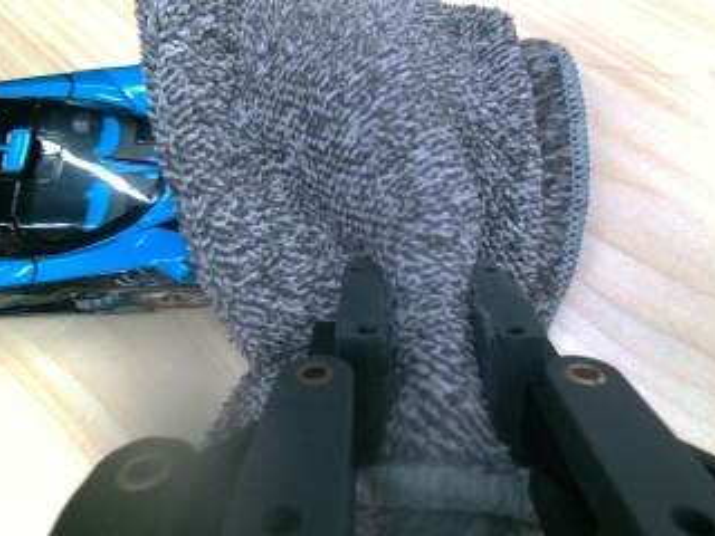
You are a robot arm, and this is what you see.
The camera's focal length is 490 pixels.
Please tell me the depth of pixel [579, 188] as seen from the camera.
10.8 centimetres

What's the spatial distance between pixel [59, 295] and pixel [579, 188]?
12.7 centimetres

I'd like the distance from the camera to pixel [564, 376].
6.8 centimetres

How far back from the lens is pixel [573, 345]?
12.4 centimetres

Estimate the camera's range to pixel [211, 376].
13.0 centimetres

